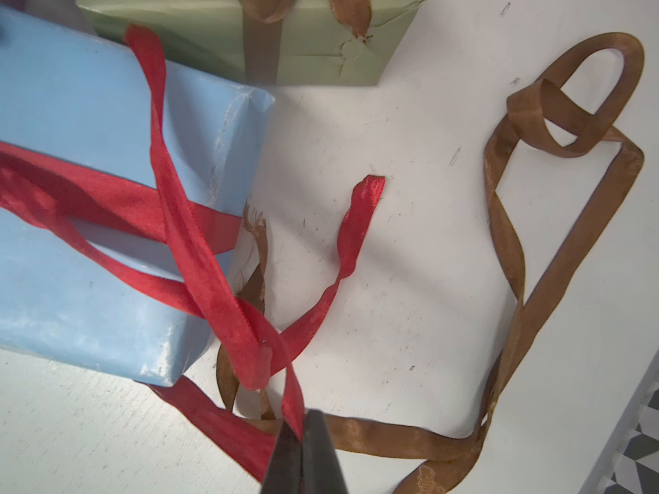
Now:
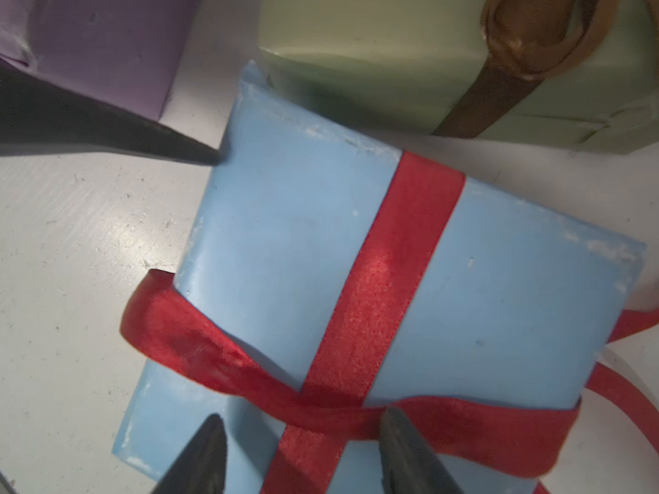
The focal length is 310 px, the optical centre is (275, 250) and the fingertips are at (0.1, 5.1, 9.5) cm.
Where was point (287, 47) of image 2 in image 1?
[102, 5]
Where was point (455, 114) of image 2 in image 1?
[248, 58]
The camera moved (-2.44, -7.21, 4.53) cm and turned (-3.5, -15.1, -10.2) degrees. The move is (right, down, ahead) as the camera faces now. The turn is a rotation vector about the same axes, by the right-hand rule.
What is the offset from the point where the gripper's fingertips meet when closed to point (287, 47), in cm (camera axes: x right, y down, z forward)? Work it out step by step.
In image 1: (102, 5)
Lens distortion: small, but non-square pixels can throw off triangulation
Depth by eye ≈ 11.4 cm
Right of the camera ≈ 0.4 cm
Down from the camera ≈ -7.0 cm
From the fingertips = (right, down, depth) − fingertips = (0.4, -7.0, 11.4) − (0.1, 5.1, 9.5) = (0.3, -12.1, 1.9) cm
Between the fingers? no
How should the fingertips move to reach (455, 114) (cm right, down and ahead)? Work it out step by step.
In image 1: (248, 58)
Lens distortion: small, but non-square pixels can throw off triangulation
Depth by eye ≈ 13.8 cm
Right of the camera ≈ 8.0 cm
Down from the camera ≈ -5.7 cm
From the fingertips = (right, down, depth) − fingertips = (8.0, -5.7, 13.8) − (0.1, 5.1, 9.5) = (7.9, -10.8, 4.3) cm
Between the fingers? no
